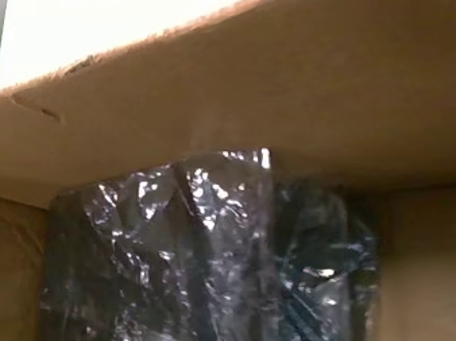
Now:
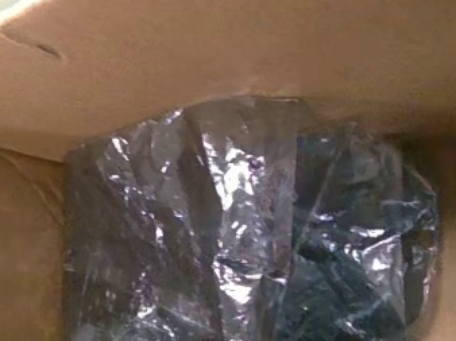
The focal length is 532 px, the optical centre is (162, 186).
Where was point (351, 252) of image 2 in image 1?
[305, 290]
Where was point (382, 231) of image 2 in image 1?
[330, 271]
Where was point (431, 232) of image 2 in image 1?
[371, 272]
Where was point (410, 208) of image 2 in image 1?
[354, 251]
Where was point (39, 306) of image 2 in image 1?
out of view
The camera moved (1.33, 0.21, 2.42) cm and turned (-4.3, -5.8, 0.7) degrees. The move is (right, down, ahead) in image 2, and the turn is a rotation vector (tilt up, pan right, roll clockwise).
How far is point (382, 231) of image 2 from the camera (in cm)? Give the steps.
In image 1: (330, 271)
Lens distortion: small
Without the rotation = (330, 271) rotated by (4.3, 5.8, -0.7) degrees = (390, 230)
Disparity in x = 390 - 382 = 8 px, too small to triangulate
Estimated depth ≈ 20.1 cm
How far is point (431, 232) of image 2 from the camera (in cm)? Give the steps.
In image 1: (371, 272)
Lens distortion: small
Without the rotation = (371, 272) rotated by (4.3, 5.8, -0.7) degrees = (435, 231)
Disparity in x = 435 - 431 = 4 px, too small to triangulate
Estimated depth ≈ 19.8 cm
